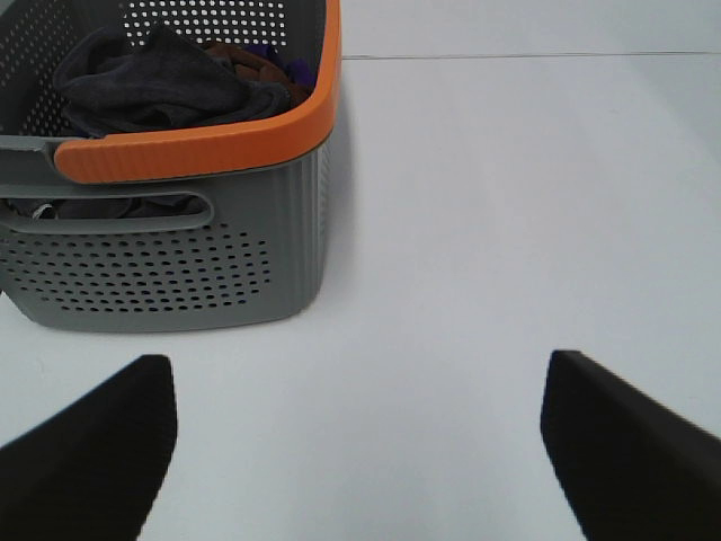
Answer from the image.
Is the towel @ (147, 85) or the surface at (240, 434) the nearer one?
surface at (240, 434)

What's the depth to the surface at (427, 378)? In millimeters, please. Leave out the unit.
404

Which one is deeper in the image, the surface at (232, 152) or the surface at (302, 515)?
surface at (302, 515)

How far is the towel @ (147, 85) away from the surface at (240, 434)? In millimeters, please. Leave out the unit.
279

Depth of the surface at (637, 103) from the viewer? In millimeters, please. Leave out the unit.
651

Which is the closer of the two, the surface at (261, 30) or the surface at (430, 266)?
surface at (430, 266)

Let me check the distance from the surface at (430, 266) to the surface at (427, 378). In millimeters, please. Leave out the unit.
107

